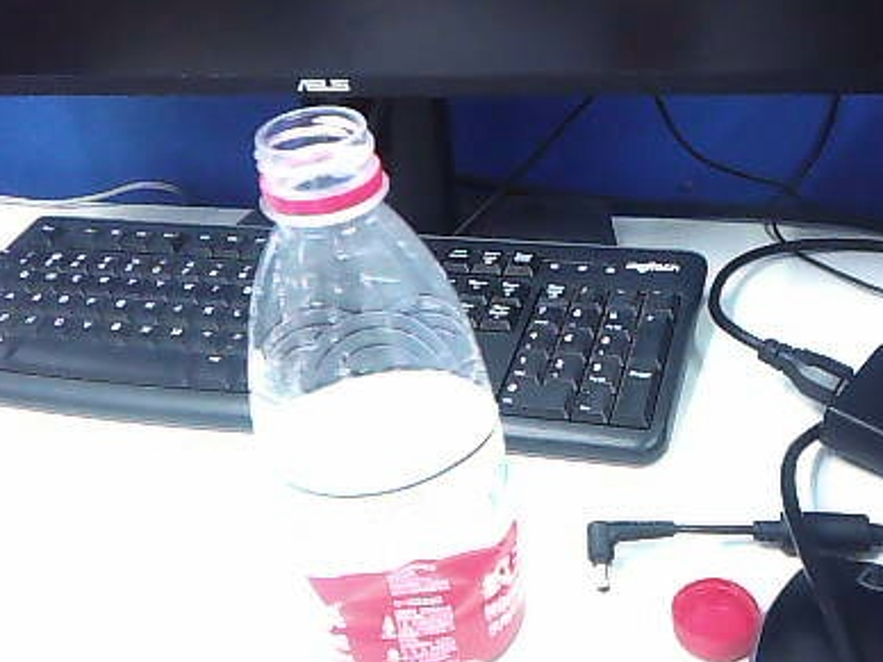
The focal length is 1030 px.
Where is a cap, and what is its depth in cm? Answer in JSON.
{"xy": [715, 619], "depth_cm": 39.3}
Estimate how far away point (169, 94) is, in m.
0.580
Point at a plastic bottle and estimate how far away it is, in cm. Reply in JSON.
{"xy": [388, 444], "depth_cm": 29.1}
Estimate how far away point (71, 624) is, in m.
0.433
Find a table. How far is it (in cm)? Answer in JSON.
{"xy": [98, 535], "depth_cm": 47.7}
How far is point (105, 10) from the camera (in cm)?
55.7
